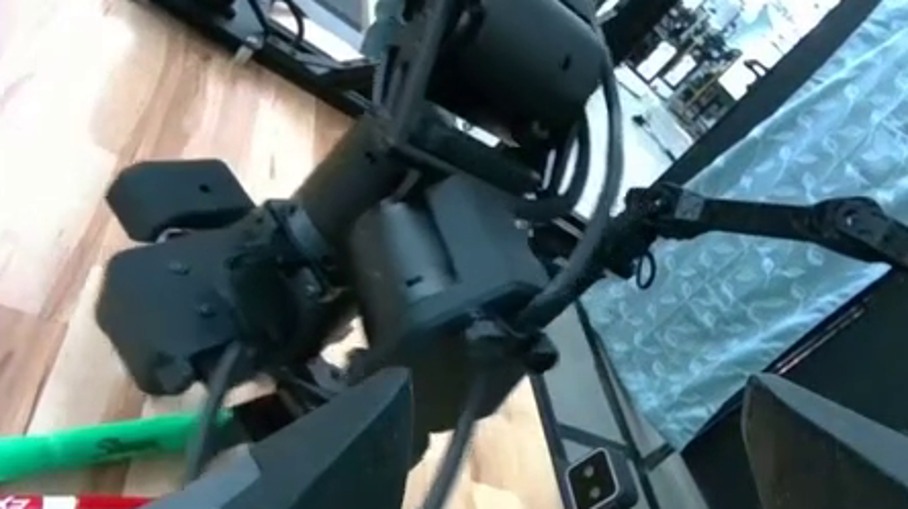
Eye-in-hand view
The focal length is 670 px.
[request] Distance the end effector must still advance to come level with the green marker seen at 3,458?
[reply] 13.4 cm.
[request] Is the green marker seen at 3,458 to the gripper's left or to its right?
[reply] Left.
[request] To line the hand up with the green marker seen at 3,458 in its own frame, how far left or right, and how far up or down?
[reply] 23.0 cm left, 10.2 cm down.
